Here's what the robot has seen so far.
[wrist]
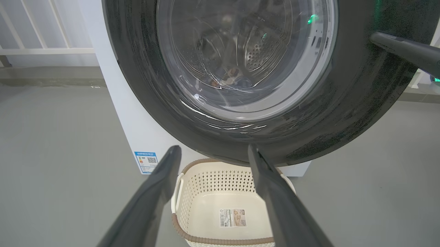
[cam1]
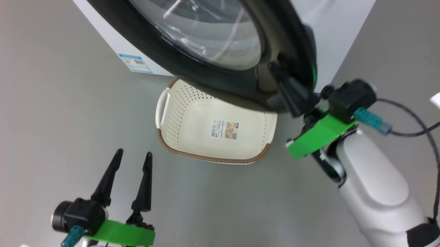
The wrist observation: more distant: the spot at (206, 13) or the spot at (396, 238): spot at (396, 238)
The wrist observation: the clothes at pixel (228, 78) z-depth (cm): 42.2
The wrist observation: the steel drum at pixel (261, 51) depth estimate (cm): 38.6
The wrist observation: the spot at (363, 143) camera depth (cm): 79.4
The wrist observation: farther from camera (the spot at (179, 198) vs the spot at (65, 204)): spot at (65, 204)
